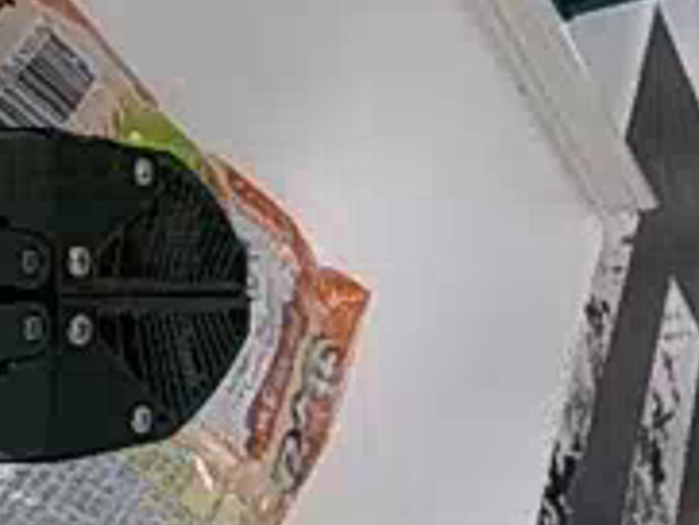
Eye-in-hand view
Operator: Calculate the distance from pixel [334, 457] to pixel [519, 264].
(a) 0.196 meters
(b) 0.102 meters
Robot: a
Operator: What's the camera depth reading for pixel [519, 264]?
(a) 0.783 meters
(b) 0.513 meters
Robot: b
Operator: Pixel [531, 303] or pixel [334, 457]: which one is nearer the camera?
(a) pixel [531, 303]
(b) pixel [334, 457]
Robot: b
Operator: which one is more distant pixel [357, 438] or pixel [615, 418]
(a) pixel [615, 418]
(b) pixel [357, 438]
Robot: a
Operator: is the camera less than 6 meters away from pixel [673, 48]
(a) No
(b) Yes
Robot: b
